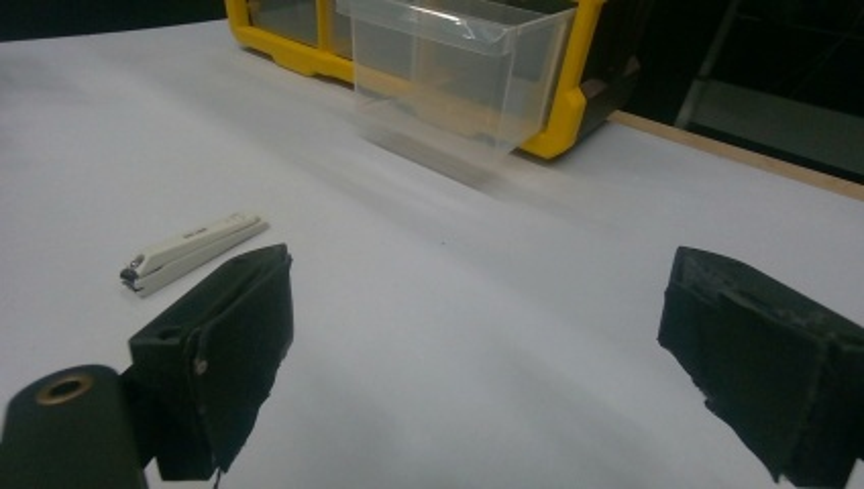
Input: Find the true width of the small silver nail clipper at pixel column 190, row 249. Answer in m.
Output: 0.015 meters.
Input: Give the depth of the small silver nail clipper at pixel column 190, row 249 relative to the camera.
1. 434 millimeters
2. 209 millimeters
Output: 2. 209 millimeters
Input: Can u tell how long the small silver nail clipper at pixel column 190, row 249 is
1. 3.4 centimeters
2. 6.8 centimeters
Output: 2. 6.8 centimeters
